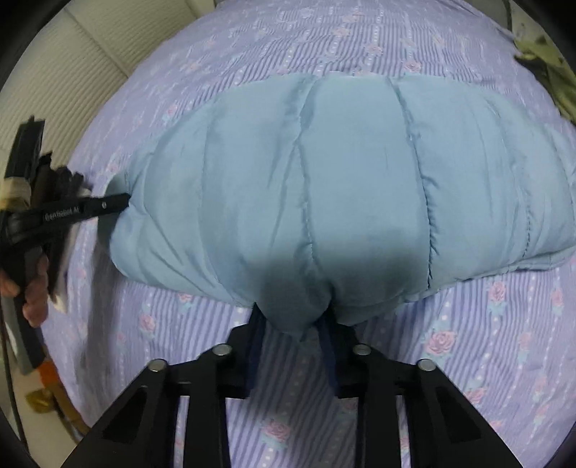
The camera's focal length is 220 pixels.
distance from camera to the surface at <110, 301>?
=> The distance from the camera to the surface at <110, 301> is 7.7 inches.
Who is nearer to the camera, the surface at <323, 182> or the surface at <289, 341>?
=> Looking at the surface at <323, 182> and the surface at <289, 341>, what sits nearer the lens is the surface at <323, 182>.
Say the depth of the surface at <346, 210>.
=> From where the picture was taken, the surface at <346, 210> is about 3.6 inches away.
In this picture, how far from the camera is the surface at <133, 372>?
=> Looking through the camera, the surface at <133, 372> is about 6.6 inches away.
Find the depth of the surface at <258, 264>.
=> The picture puts the surface at <258, 264> at a depth of 4.0 inches.
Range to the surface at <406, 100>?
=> From the look of it, the surface at <406, 100> is 3.6 inches from the camera.
